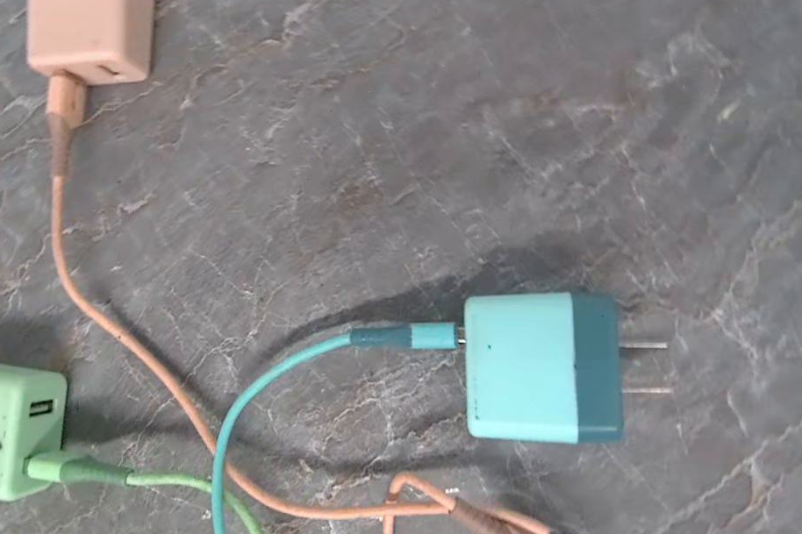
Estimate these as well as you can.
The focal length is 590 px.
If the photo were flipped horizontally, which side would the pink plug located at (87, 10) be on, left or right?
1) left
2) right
2)
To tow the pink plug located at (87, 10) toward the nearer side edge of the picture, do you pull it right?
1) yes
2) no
2)
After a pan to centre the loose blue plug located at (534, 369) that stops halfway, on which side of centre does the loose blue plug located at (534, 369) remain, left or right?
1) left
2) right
2)
